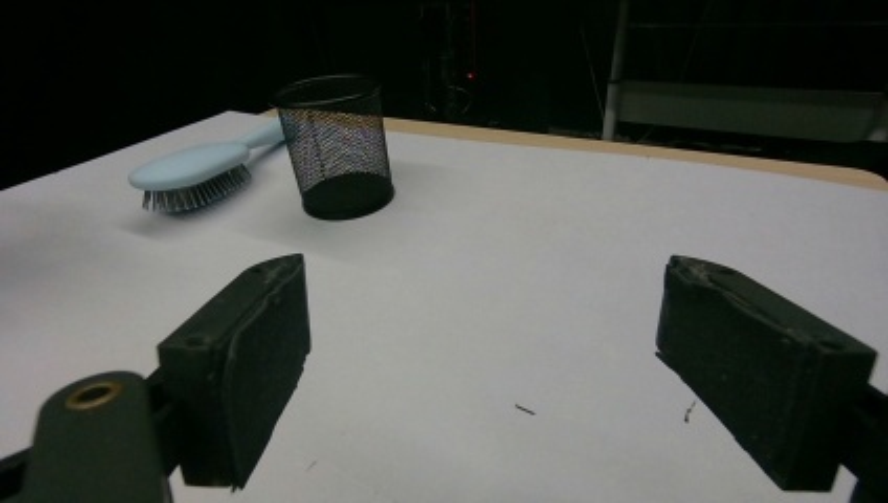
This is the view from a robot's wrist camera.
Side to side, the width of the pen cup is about 0.07 metres.
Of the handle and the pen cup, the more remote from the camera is the handle.
